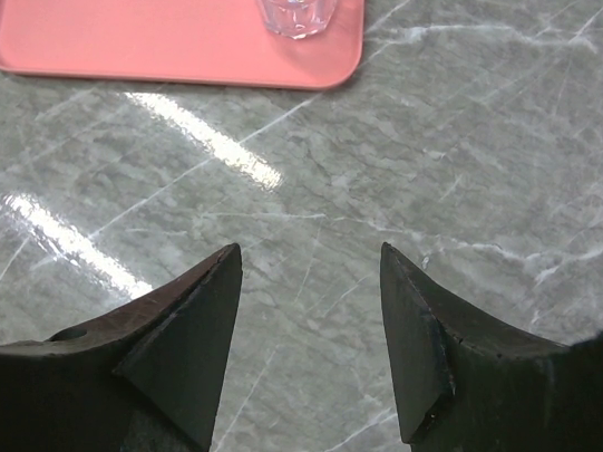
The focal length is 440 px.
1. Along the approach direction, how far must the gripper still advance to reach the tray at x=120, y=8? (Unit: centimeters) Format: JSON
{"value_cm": 27.1}
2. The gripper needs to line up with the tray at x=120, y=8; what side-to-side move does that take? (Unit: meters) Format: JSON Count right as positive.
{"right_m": -0.166}
